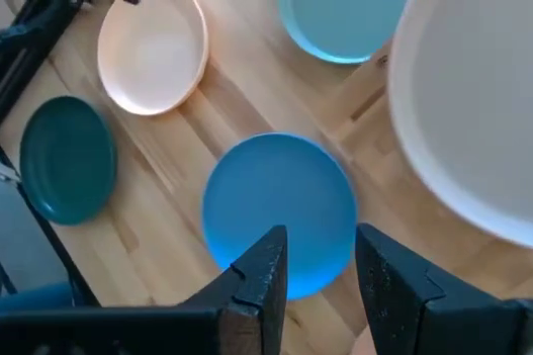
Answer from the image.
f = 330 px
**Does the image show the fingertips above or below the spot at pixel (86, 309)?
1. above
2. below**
1

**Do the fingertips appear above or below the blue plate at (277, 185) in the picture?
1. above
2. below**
2

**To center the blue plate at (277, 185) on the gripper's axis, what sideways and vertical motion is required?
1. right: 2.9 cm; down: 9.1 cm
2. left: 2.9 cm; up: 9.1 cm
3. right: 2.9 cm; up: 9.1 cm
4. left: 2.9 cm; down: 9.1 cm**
4

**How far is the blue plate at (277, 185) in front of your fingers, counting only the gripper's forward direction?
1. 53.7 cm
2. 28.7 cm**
2

